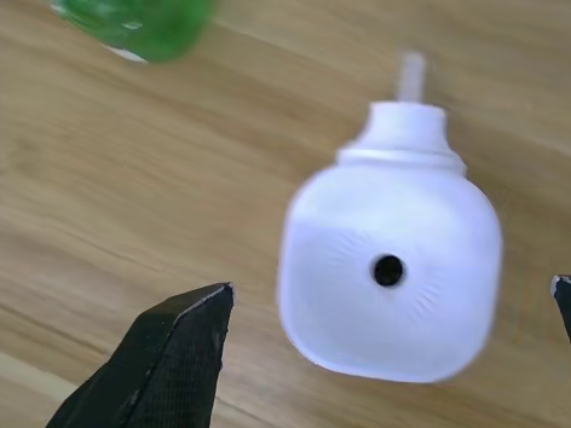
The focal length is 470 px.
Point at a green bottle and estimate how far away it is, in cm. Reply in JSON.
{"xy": [146, 5], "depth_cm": 13.3}
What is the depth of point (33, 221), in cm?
16.9
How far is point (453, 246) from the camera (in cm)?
11.2
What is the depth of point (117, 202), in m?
0.167
